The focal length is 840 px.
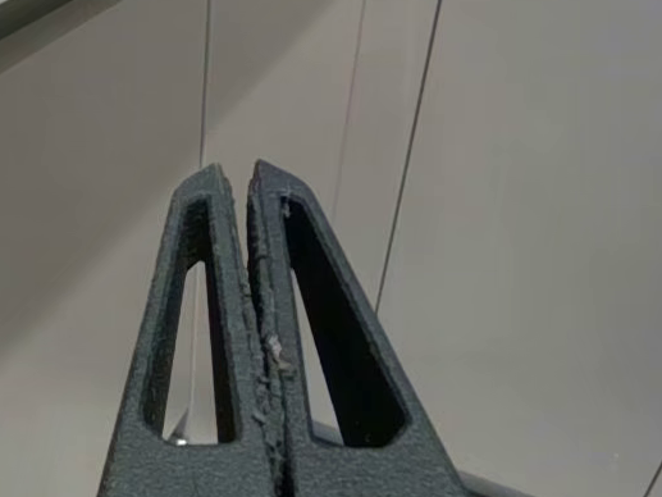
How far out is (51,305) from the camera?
0.364 meters

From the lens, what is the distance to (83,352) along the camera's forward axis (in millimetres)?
413

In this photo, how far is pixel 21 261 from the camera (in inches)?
12.86

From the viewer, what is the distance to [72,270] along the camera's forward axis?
375mm
